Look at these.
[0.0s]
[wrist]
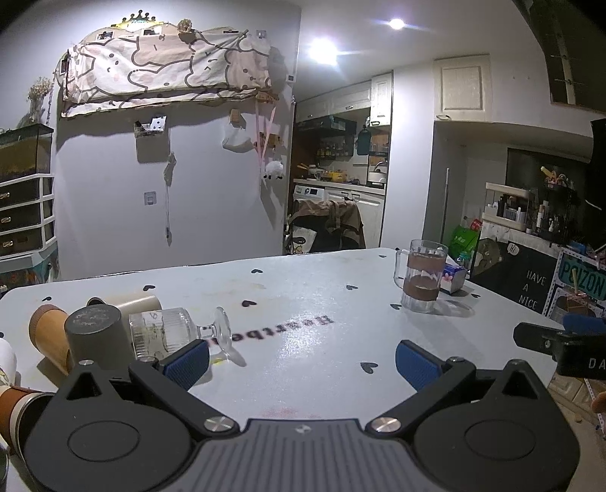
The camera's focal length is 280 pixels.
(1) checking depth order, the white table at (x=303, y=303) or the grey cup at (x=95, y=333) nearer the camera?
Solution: the grey cup
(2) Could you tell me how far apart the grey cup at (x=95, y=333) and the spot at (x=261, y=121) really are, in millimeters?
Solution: roughly 1243 millimeters
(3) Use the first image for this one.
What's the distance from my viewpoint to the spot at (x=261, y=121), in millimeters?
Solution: roughly 1162 millimeters
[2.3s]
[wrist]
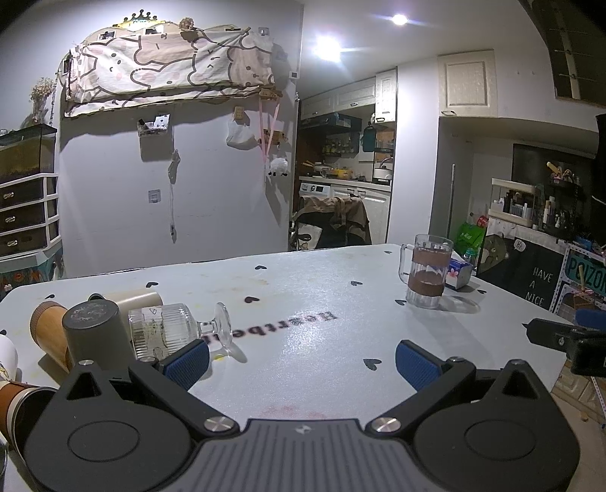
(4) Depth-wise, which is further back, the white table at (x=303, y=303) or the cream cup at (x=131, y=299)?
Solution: the white table
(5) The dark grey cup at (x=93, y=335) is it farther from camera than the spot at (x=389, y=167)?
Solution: no
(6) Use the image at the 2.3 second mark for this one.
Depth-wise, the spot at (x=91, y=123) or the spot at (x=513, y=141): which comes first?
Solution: the spot at (x=91, y=123)
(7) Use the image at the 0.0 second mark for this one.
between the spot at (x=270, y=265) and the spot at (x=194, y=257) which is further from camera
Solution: the spot at (x=194, y=257)
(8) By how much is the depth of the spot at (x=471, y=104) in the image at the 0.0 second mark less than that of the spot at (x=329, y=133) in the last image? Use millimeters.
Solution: 2028 millimeters
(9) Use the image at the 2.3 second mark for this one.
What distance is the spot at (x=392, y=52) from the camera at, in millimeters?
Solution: roughly 1493 millimeters
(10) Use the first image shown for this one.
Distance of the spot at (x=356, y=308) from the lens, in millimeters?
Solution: roughly 517 millimeters
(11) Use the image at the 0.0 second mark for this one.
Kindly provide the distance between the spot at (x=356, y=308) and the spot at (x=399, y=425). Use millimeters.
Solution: roughly 464 millimeters
